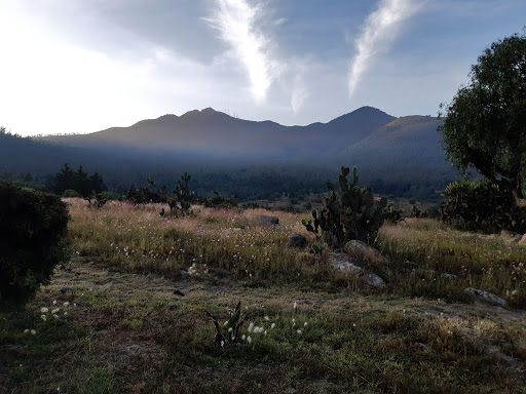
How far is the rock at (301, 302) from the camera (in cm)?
594.1
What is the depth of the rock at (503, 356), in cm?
386.3
